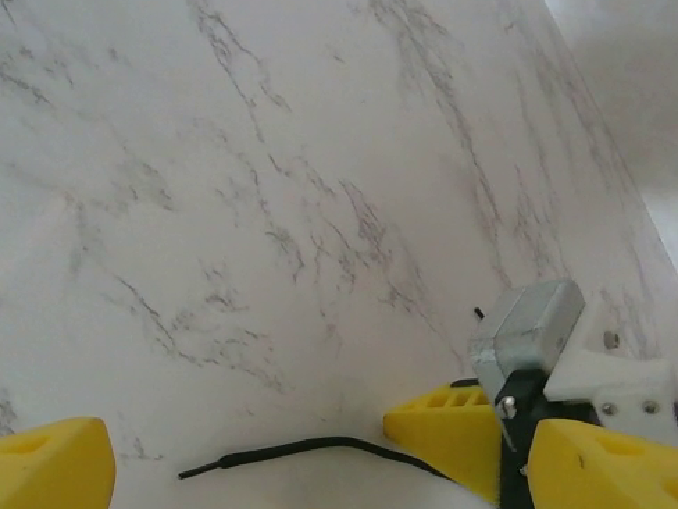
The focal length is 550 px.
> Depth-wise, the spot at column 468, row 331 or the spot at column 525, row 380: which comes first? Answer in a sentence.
The spot at column 525, row 380 is closer.
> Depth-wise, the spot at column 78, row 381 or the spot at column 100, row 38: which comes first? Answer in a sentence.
The spot at column 78, row 381 is closer.
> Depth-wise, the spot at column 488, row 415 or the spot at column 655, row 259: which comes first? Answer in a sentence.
The spot at column 488, row 415 is closer.
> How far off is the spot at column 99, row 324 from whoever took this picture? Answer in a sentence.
It's roughly 17.6 centimeters from the lens.
